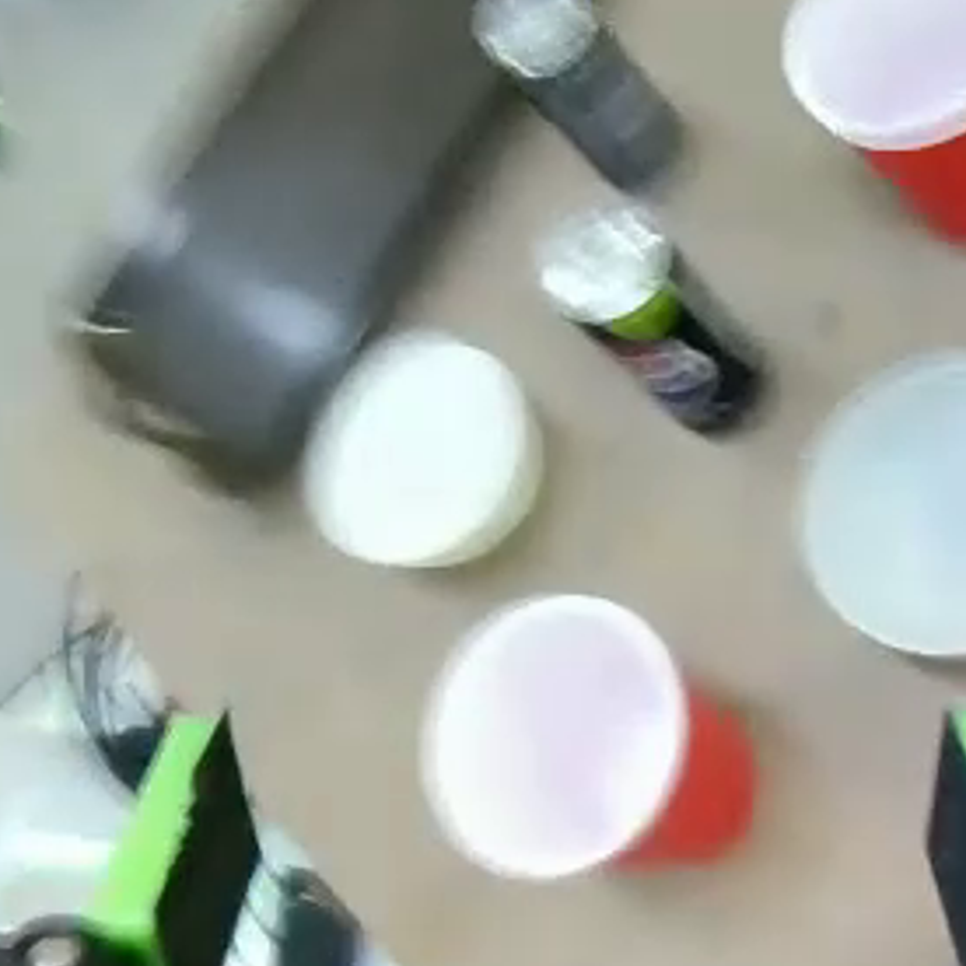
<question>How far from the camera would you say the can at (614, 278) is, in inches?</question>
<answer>About 19.2 in from the camera.</answer>
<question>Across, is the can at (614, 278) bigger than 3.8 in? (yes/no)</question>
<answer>No</answer>
